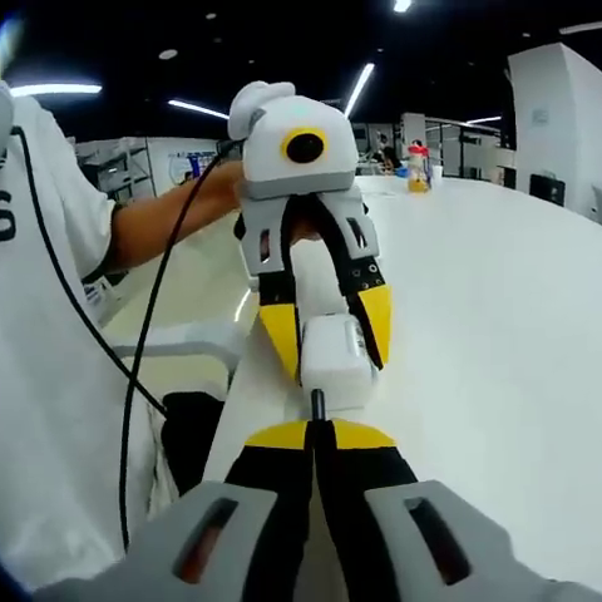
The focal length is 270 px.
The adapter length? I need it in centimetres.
5.6 centimetres
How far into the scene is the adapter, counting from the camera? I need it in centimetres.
13.3 centimetres
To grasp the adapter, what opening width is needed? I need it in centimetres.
3.6 centimetres
